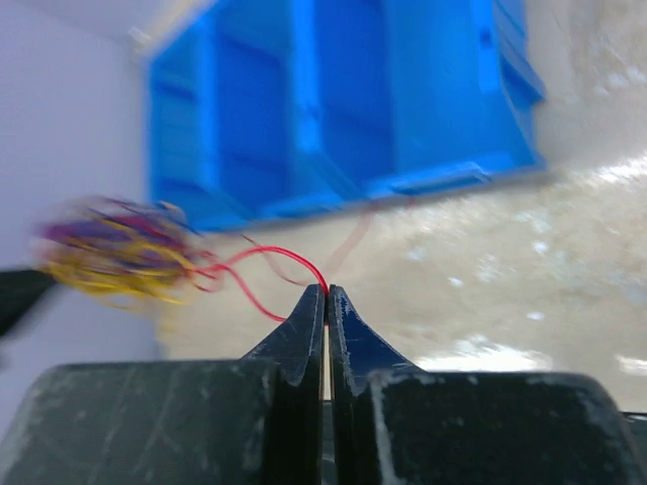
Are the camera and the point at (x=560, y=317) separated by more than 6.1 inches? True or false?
True
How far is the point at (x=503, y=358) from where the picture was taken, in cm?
32.7 centimetres
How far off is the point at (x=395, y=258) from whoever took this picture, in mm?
398 millimetres
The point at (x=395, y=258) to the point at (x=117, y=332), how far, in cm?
58.9 centimetres
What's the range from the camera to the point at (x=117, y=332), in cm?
73.3 centimetres
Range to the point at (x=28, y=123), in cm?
70.6 centimetres
